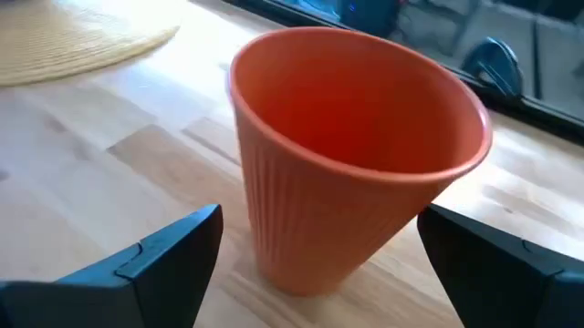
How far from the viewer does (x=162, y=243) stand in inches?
2.89

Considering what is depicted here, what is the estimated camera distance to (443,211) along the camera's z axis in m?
0.095

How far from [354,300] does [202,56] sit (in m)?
0.260

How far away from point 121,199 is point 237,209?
0.066 metres

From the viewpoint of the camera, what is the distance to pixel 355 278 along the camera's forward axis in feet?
0.523

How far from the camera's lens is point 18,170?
0.172 metres

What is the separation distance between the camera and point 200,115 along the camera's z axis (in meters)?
0.232

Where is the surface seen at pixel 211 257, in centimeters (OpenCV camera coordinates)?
(-2.8, 3.0, 9.6)

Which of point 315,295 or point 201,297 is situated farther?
point 315,295

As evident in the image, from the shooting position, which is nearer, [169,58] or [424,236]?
[424,236]

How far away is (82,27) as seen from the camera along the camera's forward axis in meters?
0.292

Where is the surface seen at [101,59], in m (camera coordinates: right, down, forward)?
(-0.173, -0.093, 0.260)

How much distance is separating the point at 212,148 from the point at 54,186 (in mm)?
93

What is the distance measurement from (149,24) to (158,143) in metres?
0.191

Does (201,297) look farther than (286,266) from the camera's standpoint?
No

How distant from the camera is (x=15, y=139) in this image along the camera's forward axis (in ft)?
0.614

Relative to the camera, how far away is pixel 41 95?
0.220m
